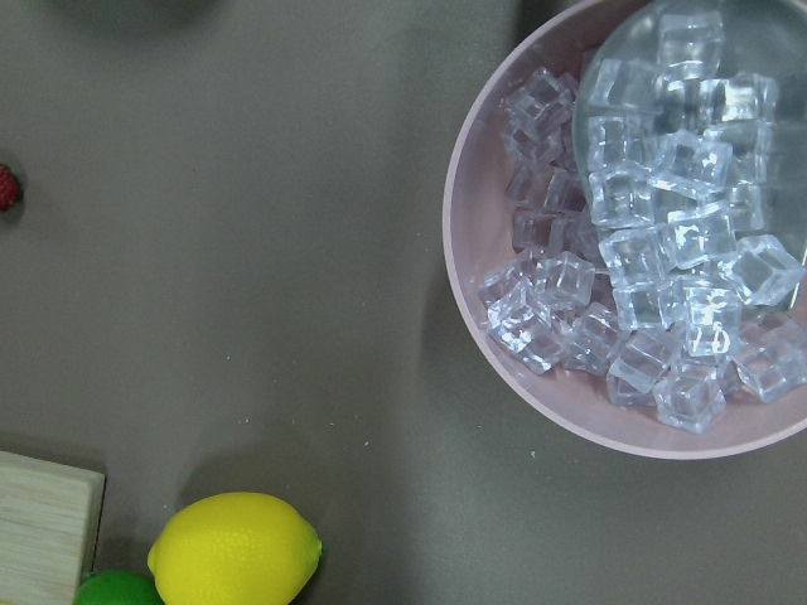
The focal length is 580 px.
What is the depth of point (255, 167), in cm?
34.9
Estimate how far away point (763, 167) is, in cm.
25.3
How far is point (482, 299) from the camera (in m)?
0.284
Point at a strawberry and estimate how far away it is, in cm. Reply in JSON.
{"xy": [9, 183], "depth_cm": 34.5}
